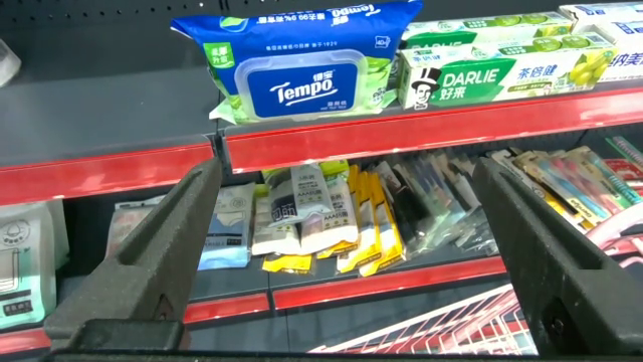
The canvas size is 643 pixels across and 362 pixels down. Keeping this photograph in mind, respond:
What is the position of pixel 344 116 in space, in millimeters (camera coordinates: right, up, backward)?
(26, 64, -327)

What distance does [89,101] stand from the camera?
1.277 ft

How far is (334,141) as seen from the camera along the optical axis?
13.41 inches

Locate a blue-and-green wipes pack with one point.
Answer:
[301, 60]

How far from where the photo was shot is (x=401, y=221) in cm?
67.2

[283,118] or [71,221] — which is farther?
[71,221]

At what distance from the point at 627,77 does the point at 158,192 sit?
843mm

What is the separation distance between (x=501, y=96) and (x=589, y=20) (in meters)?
0.135

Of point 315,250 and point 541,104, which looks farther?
point 315,250

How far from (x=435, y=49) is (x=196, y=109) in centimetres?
26.1

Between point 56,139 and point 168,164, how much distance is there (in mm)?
122

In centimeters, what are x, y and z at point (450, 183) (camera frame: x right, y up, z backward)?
(28.6, -0.6, -71.2)

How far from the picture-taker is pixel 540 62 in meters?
0.335

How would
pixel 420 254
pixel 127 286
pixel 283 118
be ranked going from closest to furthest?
1. pixel 127 286
2. pixel 283 118
3. pixel 420 254

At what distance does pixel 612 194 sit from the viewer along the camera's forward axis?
70.9 cm

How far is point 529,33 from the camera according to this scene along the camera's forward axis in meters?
0.366

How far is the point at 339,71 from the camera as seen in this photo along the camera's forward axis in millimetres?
285

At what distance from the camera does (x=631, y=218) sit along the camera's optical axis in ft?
1.156
